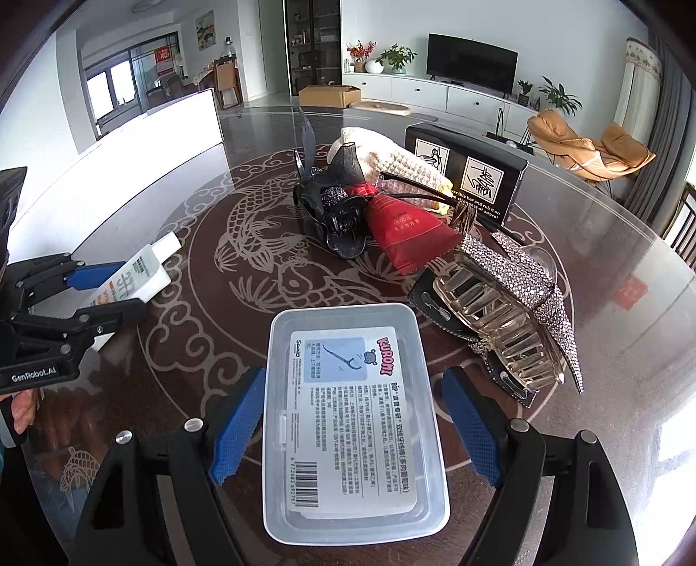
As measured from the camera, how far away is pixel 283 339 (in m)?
0.099

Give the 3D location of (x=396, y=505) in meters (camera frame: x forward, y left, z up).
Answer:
(0.063, -0.013, -0.062)

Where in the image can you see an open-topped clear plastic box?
(353, 418)

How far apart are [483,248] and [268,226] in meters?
0.159

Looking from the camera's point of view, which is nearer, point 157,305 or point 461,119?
point 157,305

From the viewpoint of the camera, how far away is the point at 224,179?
0.841ft

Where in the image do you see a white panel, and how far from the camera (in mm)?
(174, 122), 257 mm

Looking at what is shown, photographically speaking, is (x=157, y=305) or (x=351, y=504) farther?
(x=157, y=305)

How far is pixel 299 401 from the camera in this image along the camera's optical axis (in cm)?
8.4

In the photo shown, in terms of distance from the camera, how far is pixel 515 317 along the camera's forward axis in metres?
0.097

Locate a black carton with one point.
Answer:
(470,165)

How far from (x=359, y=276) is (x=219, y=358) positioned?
94 millimetres

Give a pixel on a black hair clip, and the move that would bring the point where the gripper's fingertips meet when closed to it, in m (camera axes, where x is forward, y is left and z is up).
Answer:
[344, 235], offset (0.029, 0.006, 0.075)

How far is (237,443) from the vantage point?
73mm

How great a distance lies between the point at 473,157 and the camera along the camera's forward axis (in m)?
0.167

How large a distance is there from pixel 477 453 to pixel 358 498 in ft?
0.132

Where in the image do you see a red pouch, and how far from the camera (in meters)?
[405, 235], 0.129 meters

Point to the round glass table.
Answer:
[209, 348]

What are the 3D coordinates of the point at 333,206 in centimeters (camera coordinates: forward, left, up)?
(14.1, 1.0, 5.1)

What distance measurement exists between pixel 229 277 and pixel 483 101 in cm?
270.7

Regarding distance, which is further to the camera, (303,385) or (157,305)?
(157,305)

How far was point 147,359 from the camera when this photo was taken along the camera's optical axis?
4.93 inches

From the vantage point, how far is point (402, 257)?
122 millimetres
